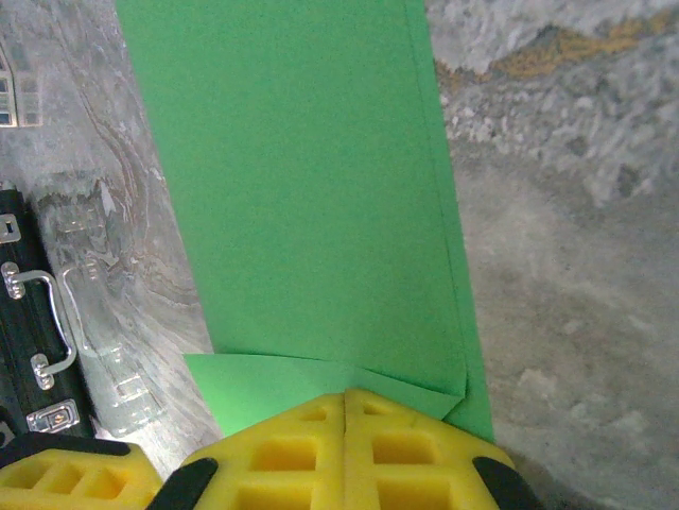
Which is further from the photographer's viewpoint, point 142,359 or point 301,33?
point 142,359

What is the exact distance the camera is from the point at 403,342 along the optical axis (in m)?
0.078

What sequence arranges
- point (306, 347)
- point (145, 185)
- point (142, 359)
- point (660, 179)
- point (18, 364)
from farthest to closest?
point (18, 364) > point (142, 359) > point (145, 185) > point (306, 347) > point (660, 179)

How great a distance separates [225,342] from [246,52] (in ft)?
0.295

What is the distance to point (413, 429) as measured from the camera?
72 mm

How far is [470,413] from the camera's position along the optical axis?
0.071 metres

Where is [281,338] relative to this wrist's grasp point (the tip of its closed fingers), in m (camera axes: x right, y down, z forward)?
(-0.017, -0.013, 0.017)

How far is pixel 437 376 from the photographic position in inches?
2.92

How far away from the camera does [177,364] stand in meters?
0.187

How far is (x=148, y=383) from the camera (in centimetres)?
23.8

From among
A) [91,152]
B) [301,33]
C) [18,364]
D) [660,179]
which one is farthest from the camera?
[18,364]

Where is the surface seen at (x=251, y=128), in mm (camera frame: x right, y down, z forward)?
(-21, -30, 98)

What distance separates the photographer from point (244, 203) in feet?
0.355

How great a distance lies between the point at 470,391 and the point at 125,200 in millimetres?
173

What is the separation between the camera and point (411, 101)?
0.065 metres

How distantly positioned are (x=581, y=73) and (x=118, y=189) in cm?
19.4

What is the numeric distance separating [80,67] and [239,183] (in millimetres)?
142

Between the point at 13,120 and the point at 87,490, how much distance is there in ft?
1.201

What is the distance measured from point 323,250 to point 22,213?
45.7cm

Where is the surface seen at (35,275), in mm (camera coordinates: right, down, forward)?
(-304, 20, 408)

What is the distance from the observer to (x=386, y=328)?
8.1 centimetres

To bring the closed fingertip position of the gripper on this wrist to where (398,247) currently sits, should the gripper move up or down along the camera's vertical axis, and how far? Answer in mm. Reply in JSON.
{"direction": "up", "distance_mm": 37}

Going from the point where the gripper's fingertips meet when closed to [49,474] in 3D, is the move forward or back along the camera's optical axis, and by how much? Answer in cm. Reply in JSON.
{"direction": "forward", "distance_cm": 3.1}

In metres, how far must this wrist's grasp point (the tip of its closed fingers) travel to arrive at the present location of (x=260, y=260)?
0.044

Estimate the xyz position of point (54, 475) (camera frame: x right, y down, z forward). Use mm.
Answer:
(-86, 66, 123)

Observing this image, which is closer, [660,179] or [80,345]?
[660,179]

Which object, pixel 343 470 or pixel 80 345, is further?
pixel 80 345
